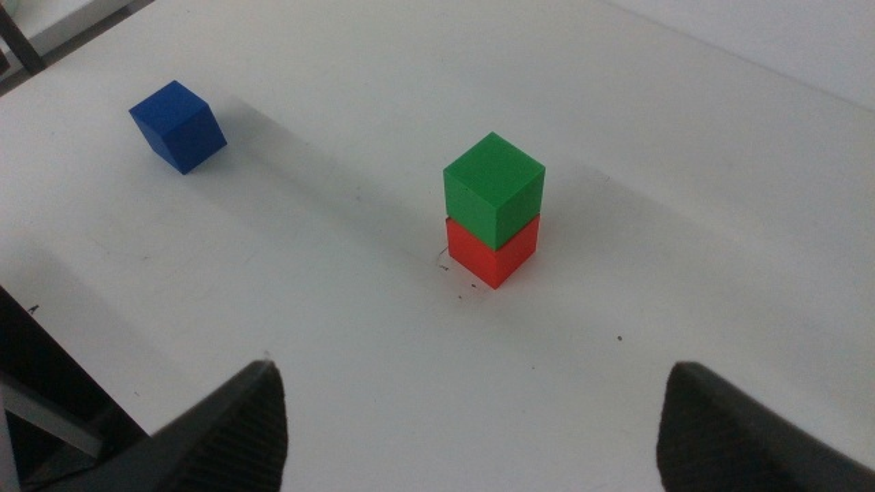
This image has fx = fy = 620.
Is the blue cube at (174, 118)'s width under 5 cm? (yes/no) no
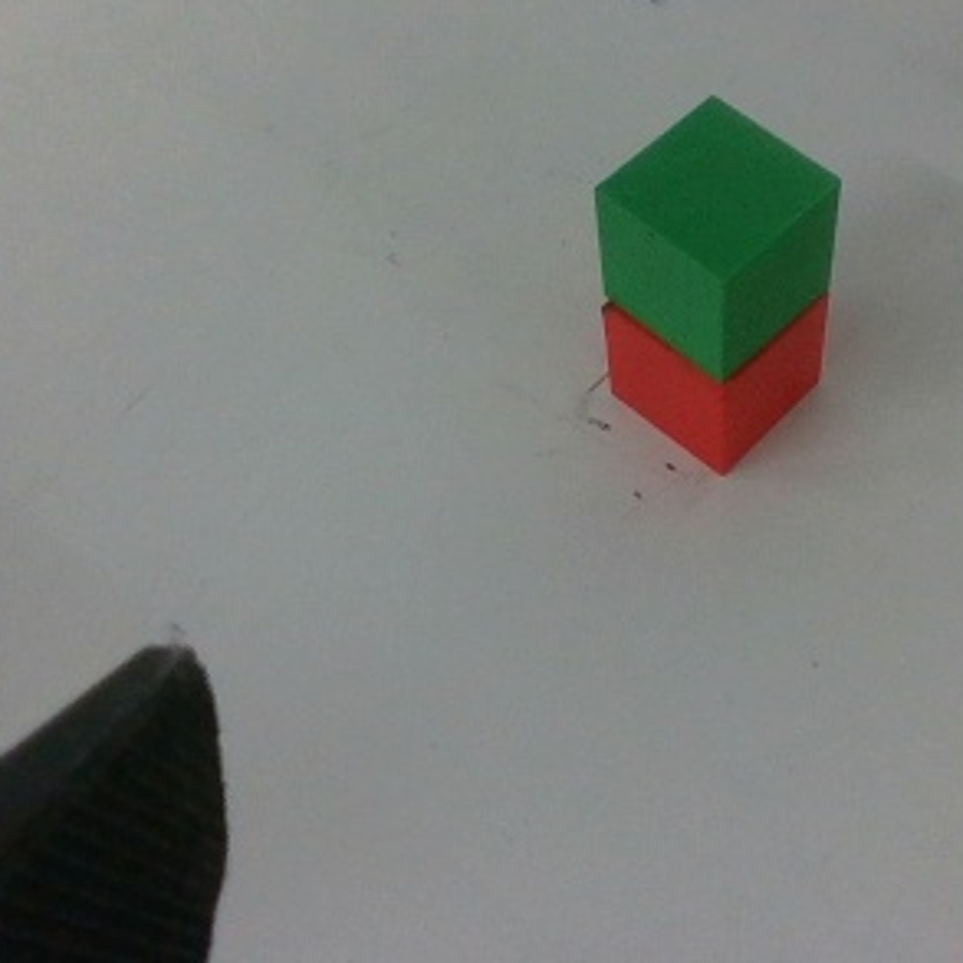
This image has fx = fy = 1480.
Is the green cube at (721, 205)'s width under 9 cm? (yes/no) yes
